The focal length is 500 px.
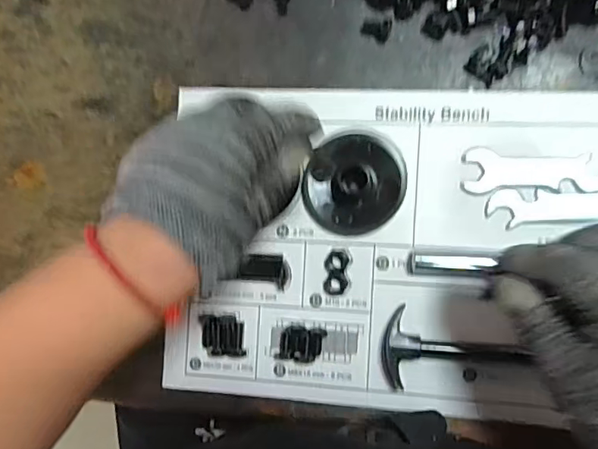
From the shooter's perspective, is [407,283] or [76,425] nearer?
[407,283]

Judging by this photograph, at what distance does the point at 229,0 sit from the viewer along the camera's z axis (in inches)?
15.38

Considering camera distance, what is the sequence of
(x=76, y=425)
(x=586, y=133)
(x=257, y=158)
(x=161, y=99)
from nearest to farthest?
(x=257, y=158)
(x=586, y=133)
(x=161, y=99)
(x=76, y=425)

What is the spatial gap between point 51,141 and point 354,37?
0.825 feet

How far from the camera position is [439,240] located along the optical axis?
1.181ft

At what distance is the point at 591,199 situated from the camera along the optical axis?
349 mm

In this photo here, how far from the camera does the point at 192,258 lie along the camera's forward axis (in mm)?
234

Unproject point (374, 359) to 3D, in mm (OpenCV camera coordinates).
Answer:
(53, 97, 359)

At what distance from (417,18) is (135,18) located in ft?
0.706

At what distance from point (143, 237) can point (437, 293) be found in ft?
0.696

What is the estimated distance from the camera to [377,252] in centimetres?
36.4

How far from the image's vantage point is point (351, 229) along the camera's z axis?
366mm

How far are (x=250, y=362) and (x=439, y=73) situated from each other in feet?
0.821

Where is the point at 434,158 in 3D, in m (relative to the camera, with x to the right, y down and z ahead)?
(0.095, -0.046, 0.364)

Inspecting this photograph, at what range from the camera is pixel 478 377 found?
349 mm

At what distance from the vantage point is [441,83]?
0.372 meters

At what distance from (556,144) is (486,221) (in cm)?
7.0

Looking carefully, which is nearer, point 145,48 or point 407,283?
point 407,283

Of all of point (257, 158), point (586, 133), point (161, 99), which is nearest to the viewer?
point (257, 158)

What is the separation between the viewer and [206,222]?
0.232 meters

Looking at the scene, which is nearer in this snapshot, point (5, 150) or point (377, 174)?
point (377, 174)

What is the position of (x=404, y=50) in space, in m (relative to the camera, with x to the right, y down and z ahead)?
(0.075, -0.125, 0.375)

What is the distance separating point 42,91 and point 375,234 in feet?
0.953
